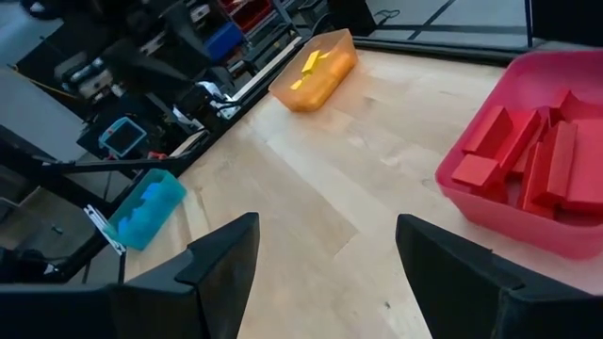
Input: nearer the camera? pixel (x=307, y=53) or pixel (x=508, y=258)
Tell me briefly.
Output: Pixel (x=508, y=258), I think.
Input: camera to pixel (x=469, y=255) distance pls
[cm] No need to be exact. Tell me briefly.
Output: Depth: 7 centimetres.
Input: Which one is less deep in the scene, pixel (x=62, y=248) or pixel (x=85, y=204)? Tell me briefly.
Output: Pixel (x=85, y=204) is nearer.
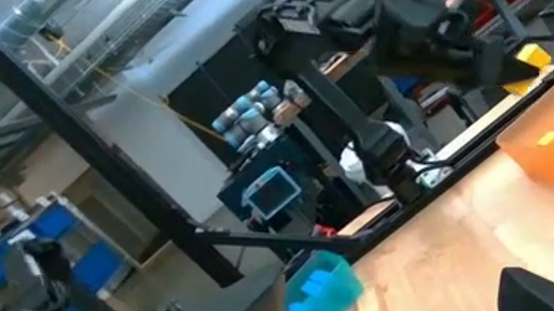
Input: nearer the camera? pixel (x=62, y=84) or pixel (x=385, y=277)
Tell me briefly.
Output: Pixel (x=385, y=277), I think.
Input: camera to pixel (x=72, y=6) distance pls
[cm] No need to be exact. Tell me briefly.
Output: Depth: 461 centimetres.
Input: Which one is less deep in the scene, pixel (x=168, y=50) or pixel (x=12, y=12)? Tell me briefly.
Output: Pixel (x=12, y=12) is nearer.
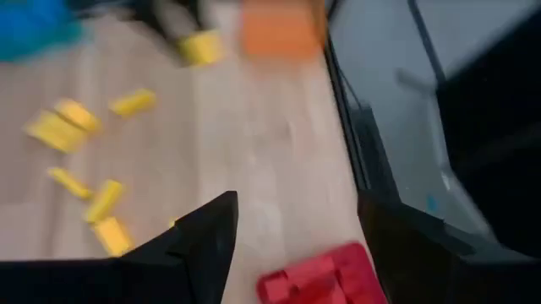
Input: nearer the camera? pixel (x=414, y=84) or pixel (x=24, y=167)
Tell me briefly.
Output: Pixel (x=24, y=167), I think.
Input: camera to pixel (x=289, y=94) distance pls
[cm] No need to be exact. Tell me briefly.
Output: Depth: 60 centimetres.
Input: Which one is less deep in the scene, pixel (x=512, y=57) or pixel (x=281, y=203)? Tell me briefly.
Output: Pixel (x=281, y=203) is nearer.
